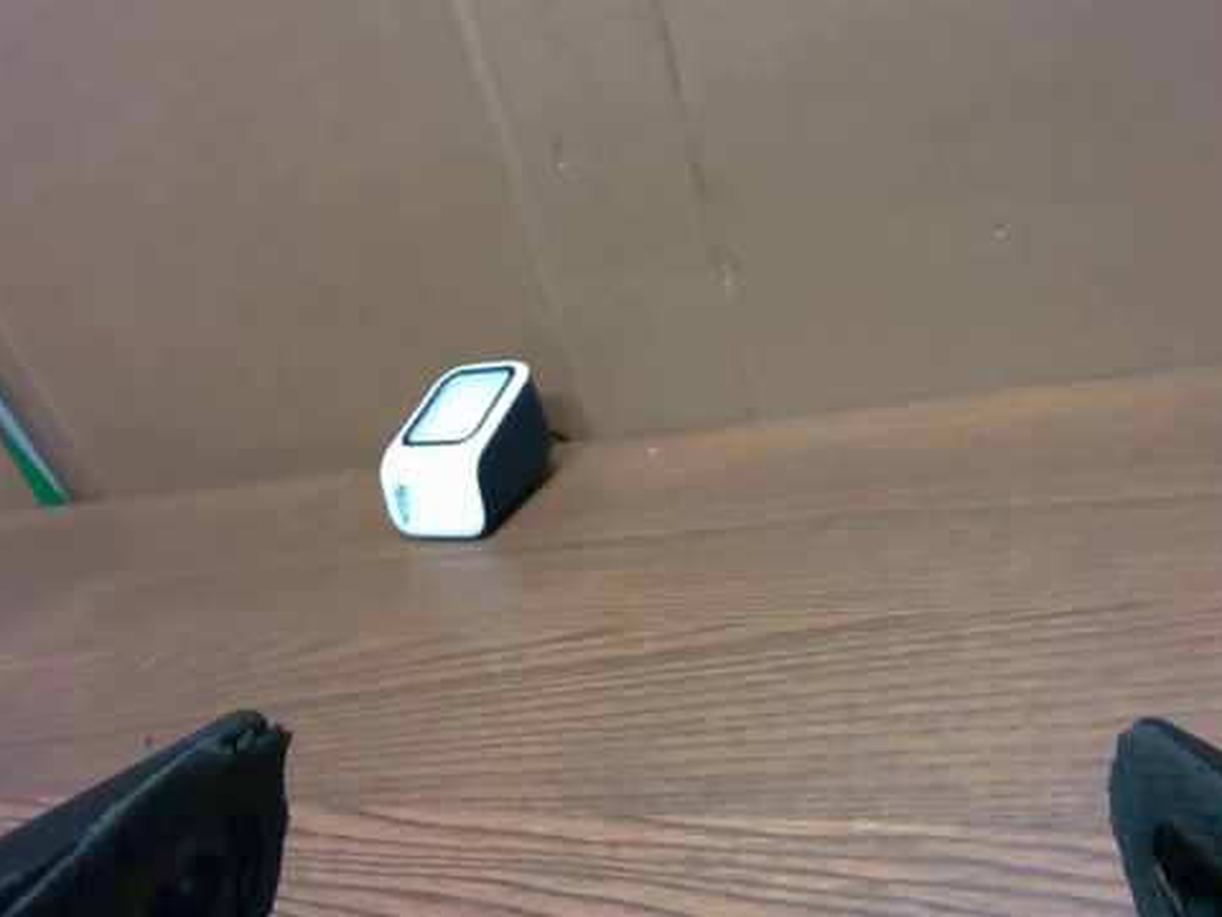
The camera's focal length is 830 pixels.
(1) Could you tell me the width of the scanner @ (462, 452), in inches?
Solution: 5.6 in
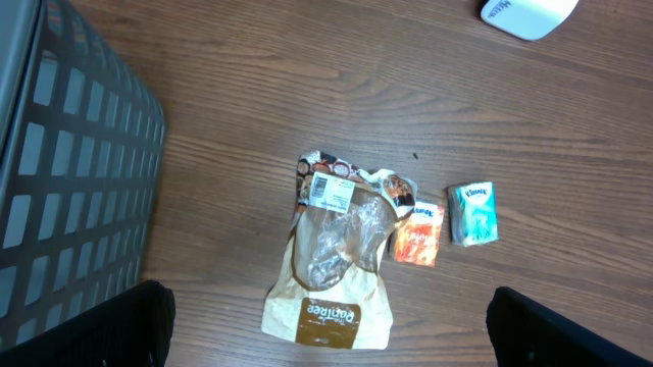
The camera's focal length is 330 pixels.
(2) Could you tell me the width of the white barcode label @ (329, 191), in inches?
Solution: 1.9 in
